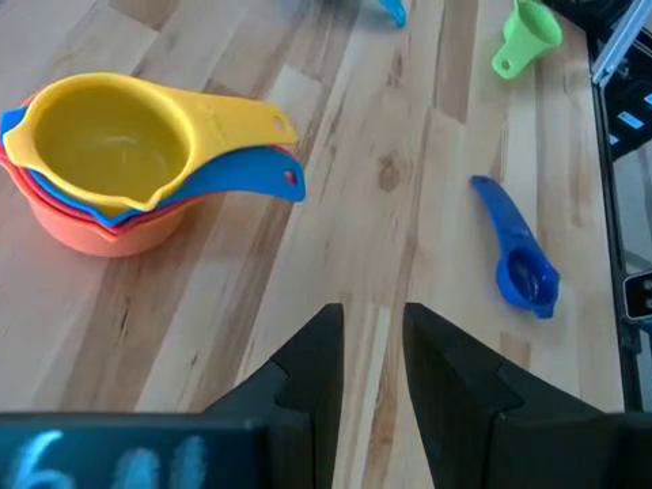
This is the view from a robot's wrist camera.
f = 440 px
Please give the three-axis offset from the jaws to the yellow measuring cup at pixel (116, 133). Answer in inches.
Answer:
5.1 inches left, 1.3 inches up and 5.7 inches forward in the hand's frame.
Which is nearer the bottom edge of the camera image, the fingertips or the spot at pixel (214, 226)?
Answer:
The fingertips are closer to the bottom edge than the spot at pixel (214, 226).
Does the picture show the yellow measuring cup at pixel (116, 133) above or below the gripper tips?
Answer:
The yellow measuring cup at pixel (116, 133) appears above the gripper tips in the picture.
